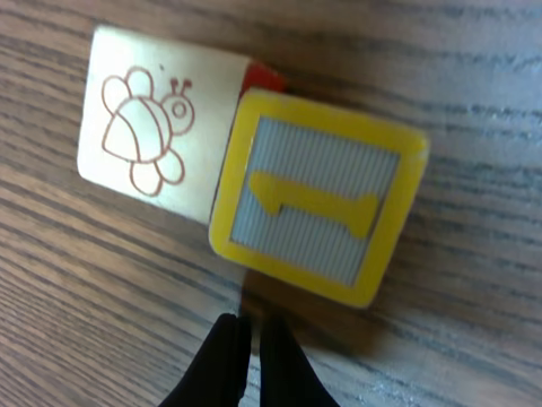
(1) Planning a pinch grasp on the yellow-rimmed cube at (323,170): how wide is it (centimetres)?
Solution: I'd estimate 3.0 cm.
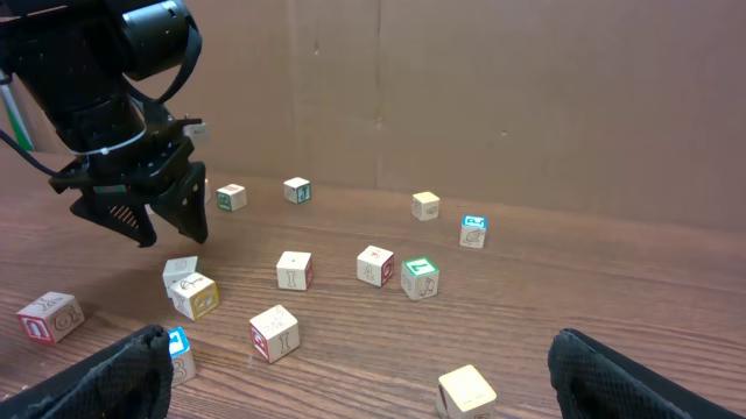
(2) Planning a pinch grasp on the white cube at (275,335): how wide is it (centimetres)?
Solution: I'd estimate 4.1 cm.
